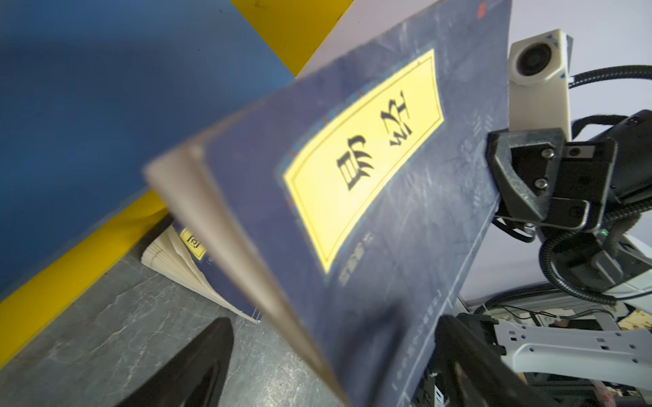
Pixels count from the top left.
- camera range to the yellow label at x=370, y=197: 0.075 metres
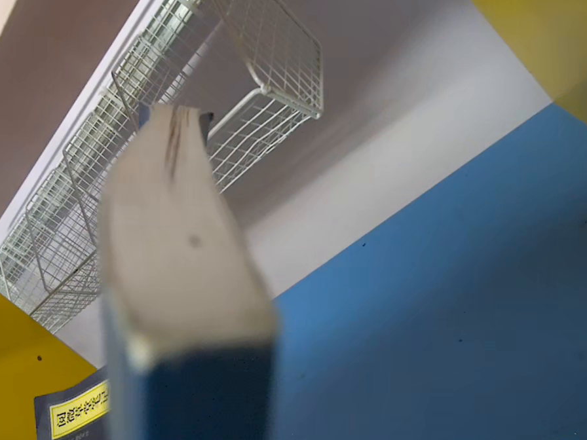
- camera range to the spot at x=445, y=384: 0.261 metres
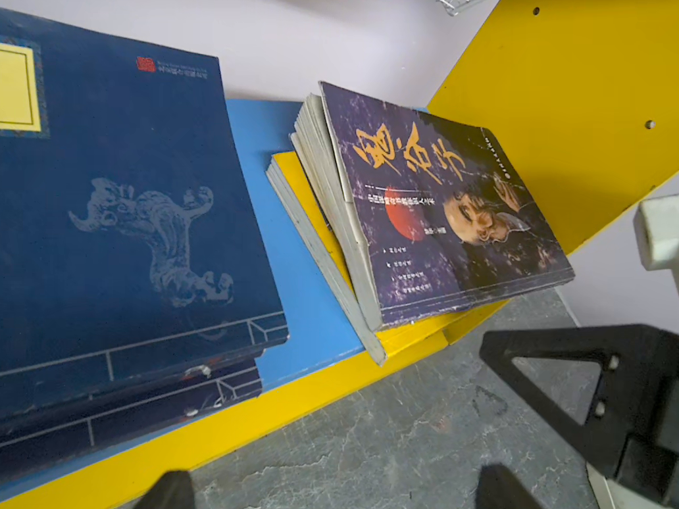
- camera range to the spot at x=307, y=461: 0.357 metres
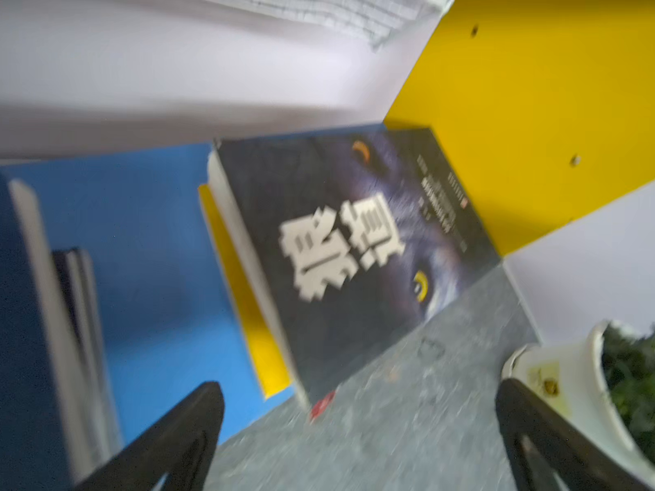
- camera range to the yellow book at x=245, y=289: 0.193 metres
